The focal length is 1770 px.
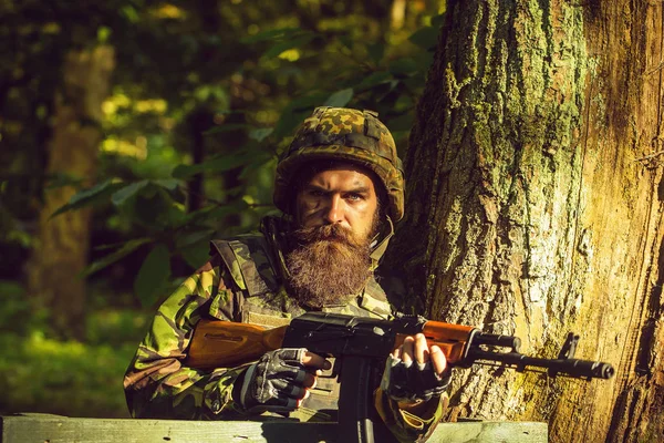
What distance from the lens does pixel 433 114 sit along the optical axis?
7344 mm

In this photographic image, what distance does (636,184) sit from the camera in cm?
630

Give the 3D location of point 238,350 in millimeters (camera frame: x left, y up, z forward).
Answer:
(349, -481, 6613)

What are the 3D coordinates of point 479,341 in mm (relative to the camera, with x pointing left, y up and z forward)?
(-442, -359, 5305)

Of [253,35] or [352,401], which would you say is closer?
[352,401]

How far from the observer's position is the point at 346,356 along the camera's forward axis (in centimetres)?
591

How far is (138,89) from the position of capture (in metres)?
28.4

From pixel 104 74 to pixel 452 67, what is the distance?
22083 mm

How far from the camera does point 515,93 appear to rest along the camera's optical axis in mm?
6410

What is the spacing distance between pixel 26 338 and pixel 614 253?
76.0ft

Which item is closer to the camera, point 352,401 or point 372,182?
point 352,401

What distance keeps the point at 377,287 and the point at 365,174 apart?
0.49 m

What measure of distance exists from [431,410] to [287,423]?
1.73ft

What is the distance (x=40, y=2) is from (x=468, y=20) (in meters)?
7.68

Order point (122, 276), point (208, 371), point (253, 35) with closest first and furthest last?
point (208, 371), point (253, 35), point (122, 276)

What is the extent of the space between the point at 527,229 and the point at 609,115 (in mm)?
532

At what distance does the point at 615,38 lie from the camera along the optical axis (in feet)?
21.0

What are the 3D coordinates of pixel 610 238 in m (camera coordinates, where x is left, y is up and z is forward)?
(-0.98, -0.06, 6.21)

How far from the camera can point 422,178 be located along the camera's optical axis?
7.43 meters

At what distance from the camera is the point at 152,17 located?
83.0ft

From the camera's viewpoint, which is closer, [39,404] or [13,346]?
[39,404]

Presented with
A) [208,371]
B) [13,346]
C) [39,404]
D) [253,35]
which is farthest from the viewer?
[13,346]

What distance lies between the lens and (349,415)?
18.6 ft
